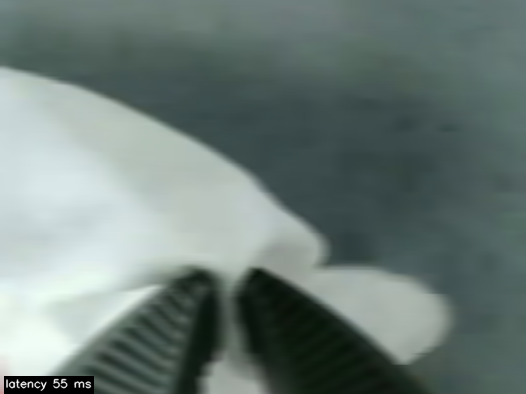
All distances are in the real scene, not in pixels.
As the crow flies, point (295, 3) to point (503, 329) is 22.1 cm.
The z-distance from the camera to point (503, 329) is 30.5 cm.
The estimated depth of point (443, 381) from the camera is 30.2 cm.
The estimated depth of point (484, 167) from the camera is 32.0 cm.
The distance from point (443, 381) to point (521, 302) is 6.0 cm.
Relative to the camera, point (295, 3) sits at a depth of 34.5 cm.
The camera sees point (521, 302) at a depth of 30.6 cm.
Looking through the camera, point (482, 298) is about 30.8 cm away.
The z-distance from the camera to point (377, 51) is 33.6 cm.
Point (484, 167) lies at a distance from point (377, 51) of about 9.1 cm.
